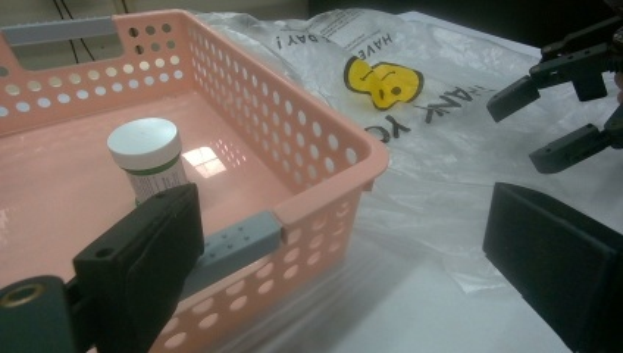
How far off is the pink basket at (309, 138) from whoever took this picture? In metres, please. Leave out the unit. 0.196
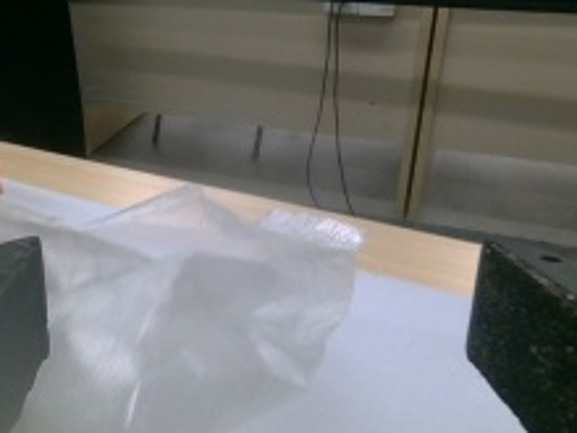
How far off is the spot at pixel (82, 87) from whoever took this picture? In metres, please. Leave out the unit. 1.812
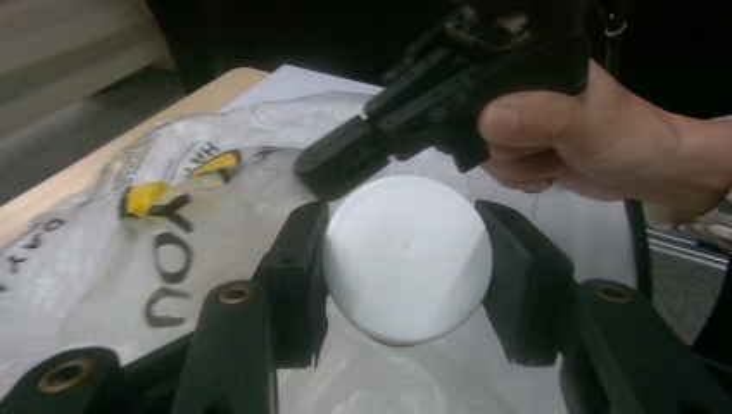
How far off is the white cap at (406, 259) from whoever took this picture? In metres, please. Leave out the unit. 0.078
